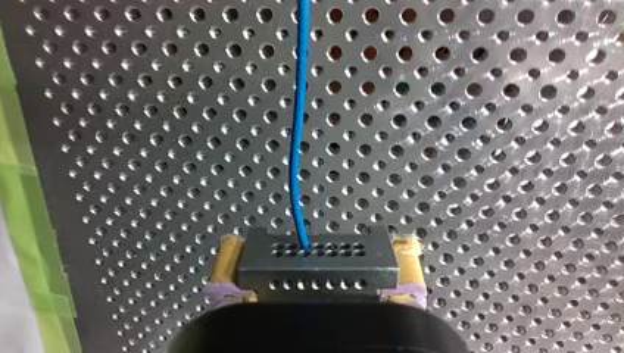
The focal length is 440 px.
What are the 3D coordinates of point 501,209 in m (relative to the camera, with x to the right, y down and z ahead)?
(0.121, 0.013, 0.287)

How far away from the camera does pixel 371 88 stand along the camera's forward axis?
266 millimetres

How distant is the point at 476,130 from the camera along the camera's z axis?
0.871 feet

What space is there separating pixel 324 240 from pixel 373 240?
0.014 m

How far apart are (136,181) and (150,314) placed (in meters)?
0.130

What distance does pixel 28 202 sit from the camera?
0.344 meters

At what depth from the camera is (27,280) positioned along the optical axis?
38.7 centimetres

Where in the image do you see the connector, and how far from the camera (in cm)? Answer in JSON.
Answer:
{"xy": [317, 265], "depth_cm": 11.5}

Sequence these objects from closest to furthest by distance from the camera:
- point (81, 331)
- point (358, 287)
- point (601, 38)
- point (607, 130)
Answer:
1. point (358, 287)
2. point (601, 38)
3. point (607, 130)
4. point (81, 331)

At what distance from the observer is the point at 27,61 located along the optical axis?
0.944ft

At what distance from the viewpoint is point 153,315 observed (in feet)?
1.257

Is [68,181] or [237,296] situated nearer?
[237,296]

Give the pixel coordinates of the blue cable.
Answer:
[298, 111]

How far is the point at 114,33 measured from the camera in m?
0.271

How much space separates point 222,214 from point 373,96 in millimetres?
138

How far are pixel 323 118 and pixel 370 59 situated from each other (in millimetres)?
45

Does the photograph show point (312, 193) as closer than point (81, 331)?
Yes

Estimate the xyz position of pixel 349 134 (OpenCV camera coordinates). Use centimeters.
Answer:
(2.3, -3.5, 28.3)

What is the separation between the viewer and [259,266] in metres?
0.115
